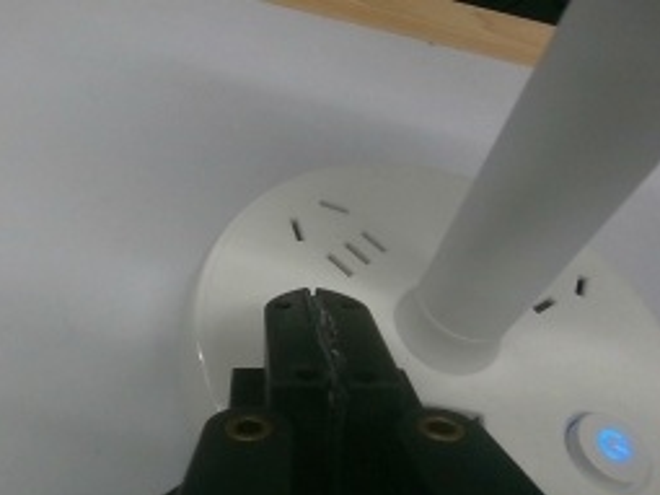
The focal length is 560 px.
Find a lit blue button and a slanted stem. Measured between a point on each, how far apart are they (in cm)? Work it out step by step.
Lit blue button: pixel (614, 449), depth ~ 11.5 cm
Slanted stem: pixel (562, 167), depth ~ 8.3 cm
Gap across the image ~ 5.7 cm
Depth gap = 11.5 - 8.3 = 3.2 cm
Distance = sqrt(gap across the image**2 + depth gap**2) = sqrt(5.7**2 + 3.2**2) = 6.5 cm
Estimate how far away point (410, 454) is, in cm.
6.8
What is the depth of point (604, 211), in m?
0.09
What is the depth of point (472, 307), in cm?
11.0
